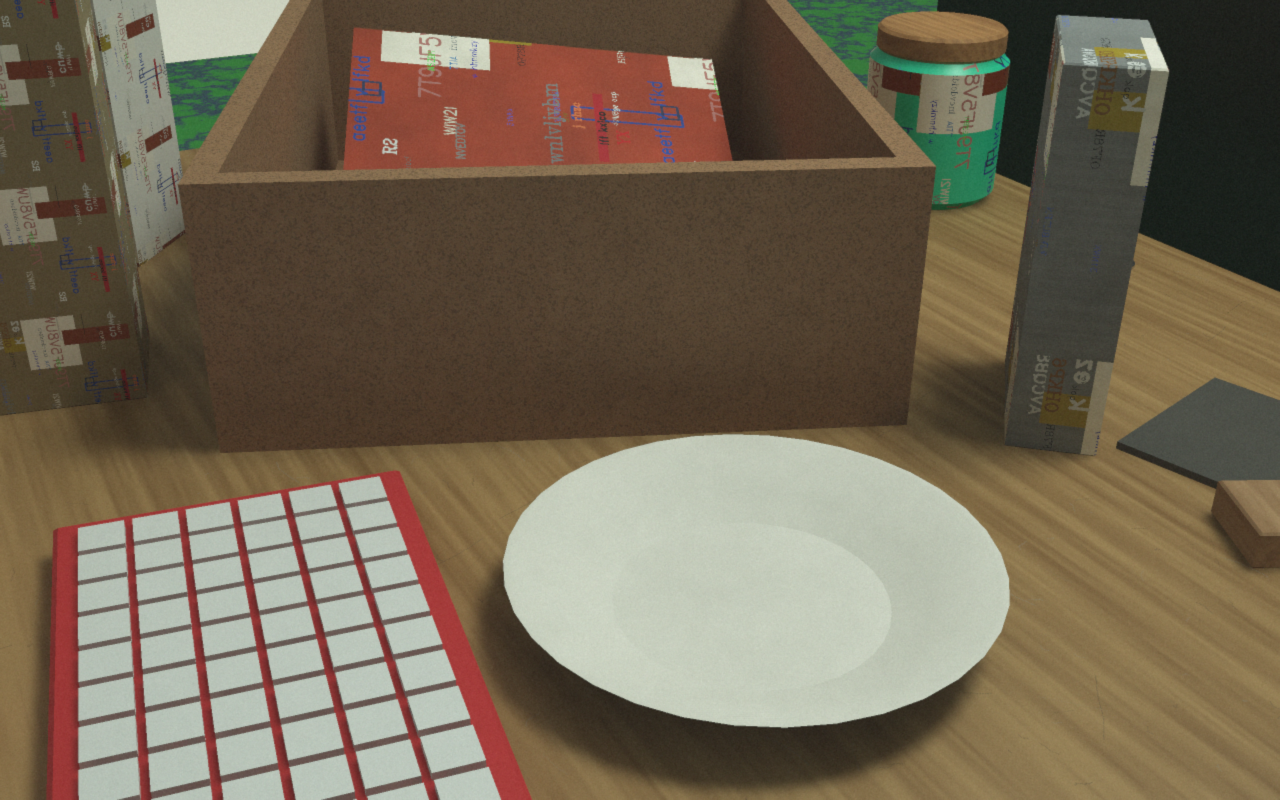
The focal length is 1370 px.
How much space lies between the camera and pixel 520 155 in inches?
30.42

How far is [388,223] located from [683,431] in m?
0.157

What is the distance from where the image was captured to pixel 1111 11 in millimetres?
1065

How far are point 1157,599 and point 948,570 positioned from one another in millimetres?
80

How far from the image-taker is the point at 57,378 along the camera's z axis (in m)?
0.612

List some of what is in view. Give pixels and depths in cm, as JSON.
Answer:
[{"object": "box", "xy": [1081, 229], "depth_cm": 54.4}, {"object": "plate", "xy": [756, 580], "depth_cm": 49.9}]

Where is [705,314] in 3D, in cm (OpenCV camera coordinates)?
(2.8, -3.6, 57.6)

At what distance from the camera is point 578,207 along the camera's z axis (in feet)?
1.800

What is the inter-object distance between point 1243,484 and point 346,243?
0.367 meters

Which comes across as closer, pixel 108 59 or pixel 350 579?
pixel 350 579

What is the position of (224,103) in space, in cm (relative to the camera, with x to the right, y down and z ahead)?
(-132.6, -94.7, 436.9)

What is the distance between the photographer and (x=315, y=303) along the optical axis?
557mm

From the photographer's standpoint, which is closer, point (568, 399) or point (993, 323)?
point (568, 399)

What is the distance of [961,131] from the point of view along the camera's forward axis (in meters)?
0.828

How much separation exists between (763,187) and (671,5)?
1.271ft

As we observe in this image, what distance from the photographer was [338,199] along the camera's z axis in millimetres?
537

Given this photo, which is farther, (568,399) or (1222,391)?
(1222,391)

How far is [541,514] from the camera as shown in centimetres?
50.6
